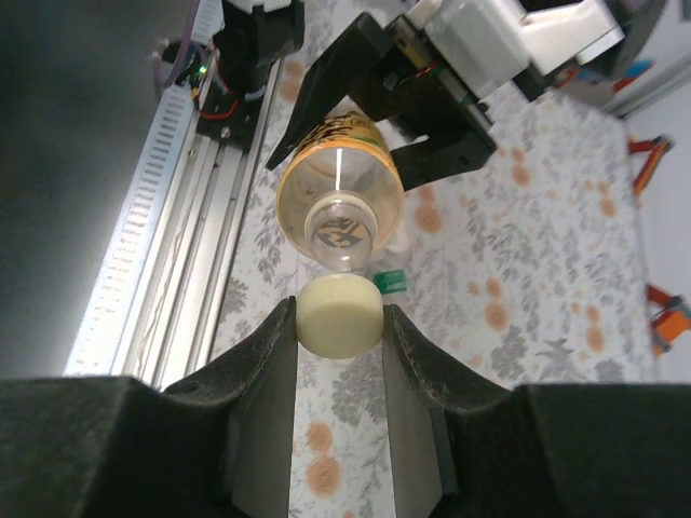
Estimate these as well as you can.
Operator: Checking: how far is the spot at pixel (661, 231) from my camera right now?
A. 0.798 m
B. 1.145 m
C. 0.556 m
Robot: A.
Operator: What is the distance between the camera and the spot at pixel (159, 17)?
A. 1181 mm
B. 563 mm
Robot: B.
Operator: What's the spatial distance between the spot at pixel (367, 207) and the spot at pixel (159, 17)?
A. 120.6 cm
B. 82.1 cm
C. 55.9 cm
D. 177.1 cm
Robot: C.
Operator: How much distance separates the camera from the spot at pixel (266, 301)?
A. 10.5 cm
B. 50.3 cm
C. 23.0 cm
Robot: B.
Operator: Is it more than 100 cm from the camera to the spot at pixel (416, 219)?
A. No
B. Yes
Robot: A.
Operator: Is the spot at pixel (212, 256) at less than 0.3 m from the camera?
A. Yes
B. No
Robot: B.
